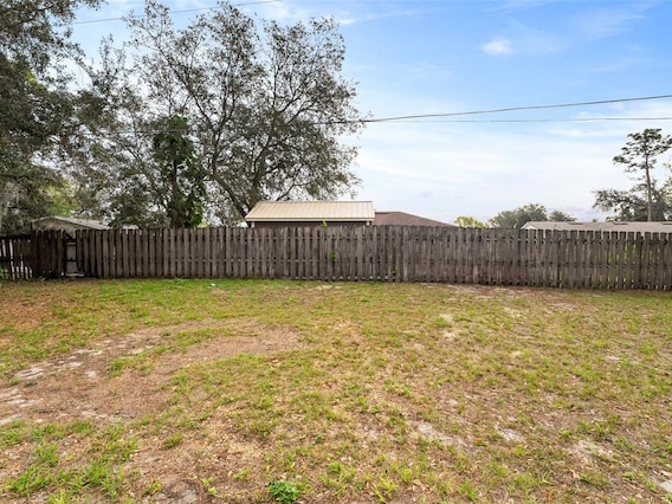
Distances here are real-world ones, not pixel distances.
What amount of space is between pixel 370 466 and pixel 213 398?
1449 millimetres

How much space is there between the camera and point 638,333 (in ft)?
16.8

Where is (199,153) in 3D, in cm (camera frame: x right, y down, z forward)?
(-568, -410, 1507)

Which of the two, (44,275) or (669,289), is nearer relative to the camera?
(669,289)

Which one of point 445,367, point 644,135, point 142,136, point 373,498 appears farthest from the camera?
point 644,135

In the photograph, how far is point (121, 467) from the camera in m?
2.10

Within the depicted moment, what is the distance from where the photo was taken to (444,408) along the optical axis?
112 inches

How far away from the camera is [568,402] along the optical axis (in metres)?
2.99

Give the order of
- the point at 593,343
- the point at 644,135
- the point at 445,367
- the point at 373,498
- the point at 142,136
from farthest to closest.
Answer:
the point at 644,135 → the point at 142,136 → the point at 593,343 → the point at 445,367 → the point at 373,498

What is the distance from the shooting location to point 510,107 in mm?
10585

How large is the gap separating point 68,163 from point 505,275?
11.1 metres

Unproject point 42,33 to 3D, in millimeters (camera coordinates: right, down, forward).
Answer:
(-6138, -4556, 7597)

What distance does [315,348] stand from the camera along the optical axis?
420 cm

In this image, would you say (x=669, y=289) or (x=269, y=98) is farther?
(x=269, y=98)

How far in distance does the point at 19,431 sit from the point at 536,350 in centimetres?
487

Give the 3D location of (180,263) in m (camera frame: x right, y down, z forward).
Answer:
(-4.28, 0.31, 9.99)

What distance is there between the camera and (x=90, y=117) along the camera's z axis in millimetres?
8254

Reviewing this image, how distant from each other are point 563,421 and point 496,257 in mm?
6914

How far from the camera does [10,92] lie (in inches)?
292

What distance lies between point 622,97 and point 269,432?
11327 mm

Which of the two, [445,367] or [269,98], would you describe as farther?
[269,98]

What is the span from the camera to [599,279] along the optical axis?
28.6 ft

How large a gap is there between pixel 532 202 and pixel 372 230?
55867 millimetres
